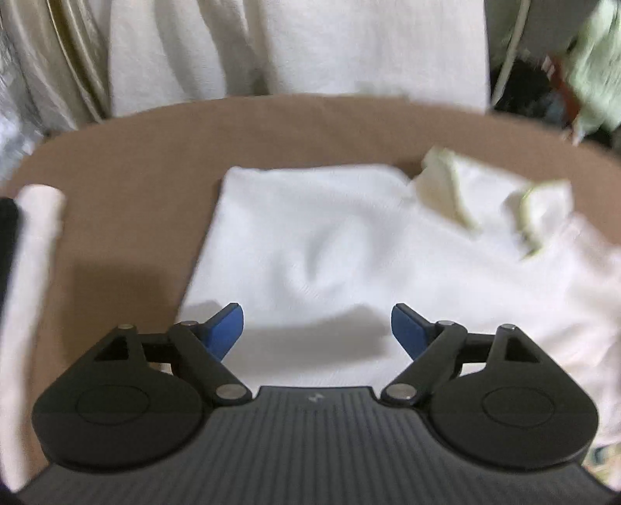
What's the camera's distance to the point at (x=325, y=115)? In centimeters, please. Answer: Approx. 34.7 cm.
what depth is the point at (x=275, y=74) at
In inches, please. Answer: Approx. 18.1 in.
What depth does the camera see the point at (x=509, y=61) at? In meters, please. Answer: Approx. 0.553 m.
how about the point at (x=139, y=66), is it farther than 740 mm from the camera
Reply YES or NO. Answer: NO.
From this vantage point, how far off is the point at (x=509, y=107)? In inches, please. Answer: Approx. 25.5 in.
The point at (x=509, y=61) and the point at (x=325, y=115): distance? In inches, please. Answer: Approx. 27.2 in.
